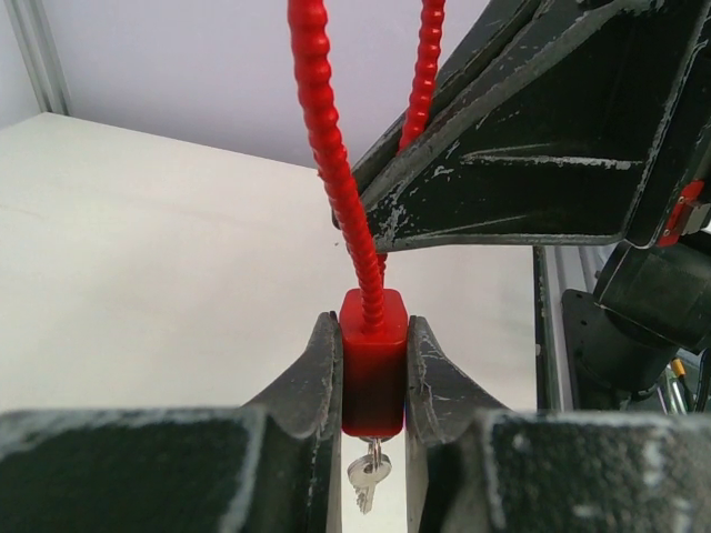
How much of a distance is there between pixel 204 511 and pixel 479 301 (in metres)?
0.461

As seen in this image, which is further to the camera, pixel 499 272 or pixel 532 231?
pixel 499 272

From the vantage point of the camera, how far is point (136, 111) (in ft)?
2.392

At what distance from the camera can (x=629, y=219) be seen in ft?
0.407

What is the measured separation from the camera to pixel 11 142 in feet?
2.098

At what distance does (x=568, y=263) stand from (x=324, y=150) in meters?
0.511

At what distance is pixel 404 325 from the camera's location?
4.79 inches

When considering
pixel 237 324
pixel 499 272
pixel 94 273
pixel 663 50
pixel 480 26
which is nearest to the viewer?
pixel 663 50

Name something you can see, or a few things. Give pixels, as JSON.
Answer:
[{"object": "small silver key", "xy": [366, 480]}]

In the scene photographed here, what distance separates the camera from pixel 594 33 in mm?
104

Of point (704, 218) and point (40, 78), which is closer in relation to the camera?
point (704, 218)

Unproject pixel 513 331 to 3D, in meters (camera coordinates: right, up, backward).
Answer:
(0.150, -0.061, -0.442)

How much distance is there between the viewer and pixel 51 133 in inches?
26.32

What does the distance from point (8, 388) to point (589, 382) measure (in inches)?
17.27

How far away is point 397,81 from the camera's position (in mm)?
608

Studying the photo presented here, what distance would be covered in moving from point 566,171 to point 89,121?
75.4 cm

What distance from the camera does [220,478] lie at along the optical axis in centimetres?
3.4

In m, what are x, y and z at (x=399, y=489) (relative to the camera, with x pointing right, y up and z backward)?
(0.030, -0.148, -0.314)
